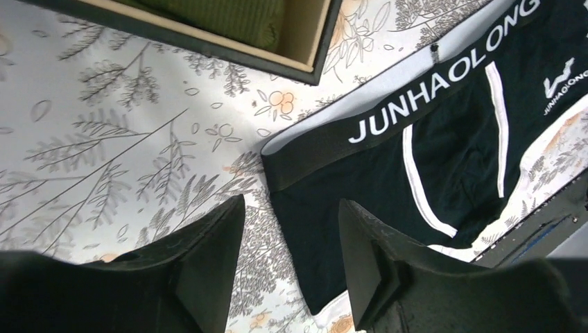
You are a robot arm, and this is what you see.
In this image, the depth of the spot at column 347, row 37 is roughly 19 cm.
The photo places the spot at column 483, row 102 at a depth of 26 cm.
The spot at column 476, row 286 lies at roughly 4 cm from the camera.
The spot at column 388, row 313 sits 7 cm from the camera.
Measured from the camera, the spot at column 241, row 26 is 11 cm away.
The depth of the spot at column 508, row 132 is 29 cm.
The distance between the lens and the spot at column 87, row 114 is 15 cm.
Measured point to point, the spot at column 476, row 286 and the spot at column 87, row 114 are 17 cm apart.
